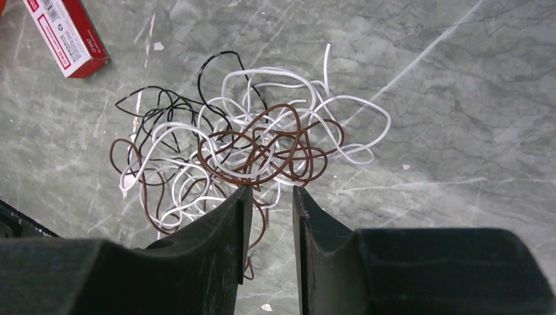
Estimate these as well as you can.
To center the gripper on the small red-and-white box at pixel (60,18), go left or right?

left

Does the TCP fall short of the small red-and-white box after 30 cm along its heading?

no

